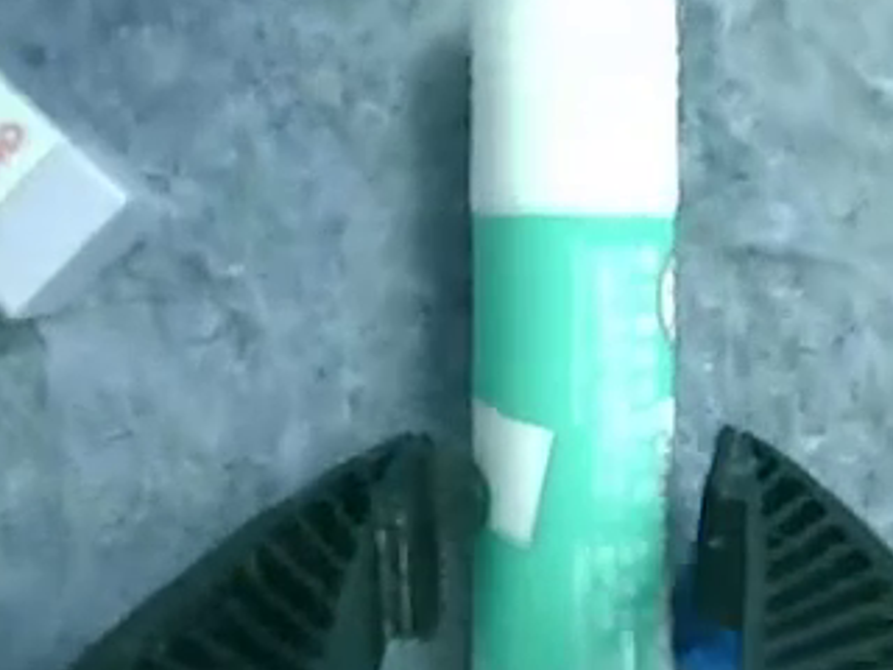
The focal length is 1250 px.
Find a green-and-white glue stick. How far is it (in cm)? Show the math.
Position in the image: (570, 395)
Edges: (474, 428), (674, 428)
Size in pixels = 674 - 474 = 200 px
Real size ≈ 1.9 cm
Depth = focal length · real size / size in pixels = 1250 · 1.9 / 200 = 11.9 cm
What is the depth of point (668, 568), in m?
0.117
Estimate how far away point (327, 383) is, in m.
0.130
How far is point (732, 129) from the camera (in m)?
0.133
